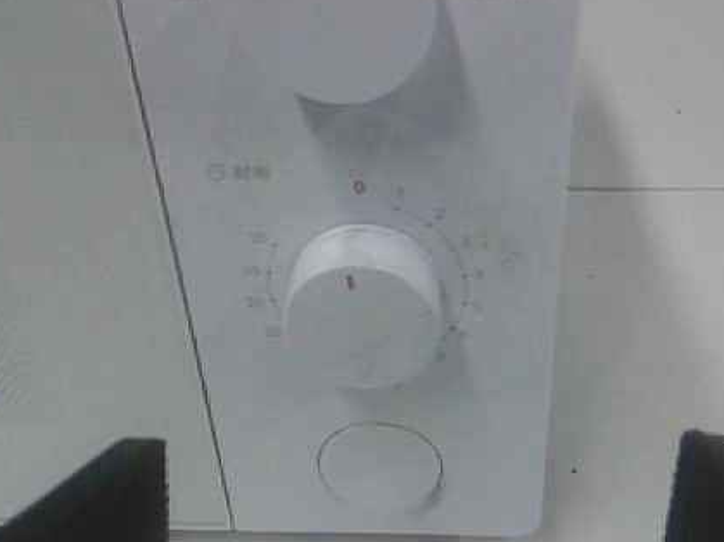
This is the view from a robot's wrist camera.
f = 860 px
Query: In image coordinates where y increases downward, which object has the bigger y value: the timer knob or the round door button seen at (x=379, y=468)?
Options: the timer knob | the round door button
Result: the round door button
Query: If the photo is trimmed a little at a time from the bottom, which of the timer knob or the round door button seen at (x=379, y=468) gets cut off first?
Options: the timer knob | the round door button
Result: the round door button
